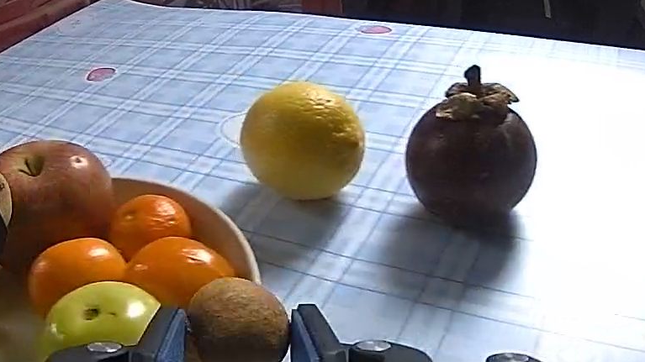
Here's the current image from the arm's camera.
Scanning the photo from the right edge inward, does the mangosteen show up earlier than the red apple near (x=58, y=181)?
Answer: yes
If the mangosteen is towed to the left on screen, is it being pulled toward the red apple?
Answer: yes
